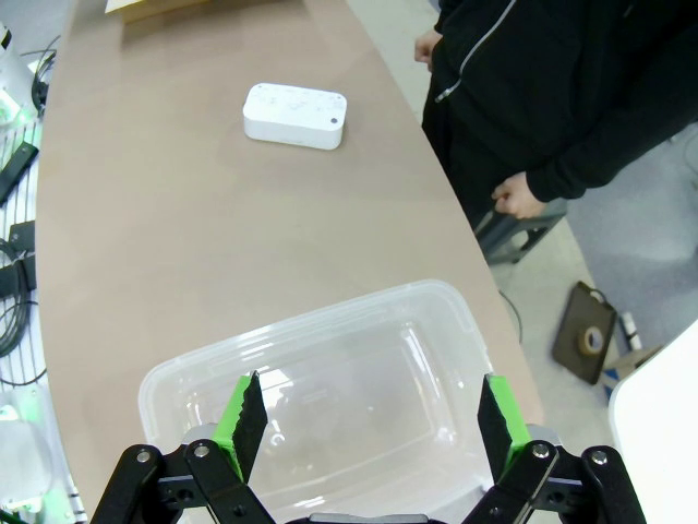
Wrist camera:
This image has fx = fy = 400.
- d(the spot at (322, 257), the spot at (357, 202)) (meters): 0.090
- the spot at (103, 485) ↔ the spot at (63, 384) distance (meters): 0.133
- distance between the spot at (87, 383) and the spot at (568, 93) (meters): 0.739
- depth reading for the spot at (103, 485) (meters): 0.357
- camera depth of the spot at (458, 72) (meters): 0.607
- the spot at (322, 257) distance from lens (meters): 0.485
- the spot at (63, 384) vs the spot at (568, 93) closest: spot at (63, 384)
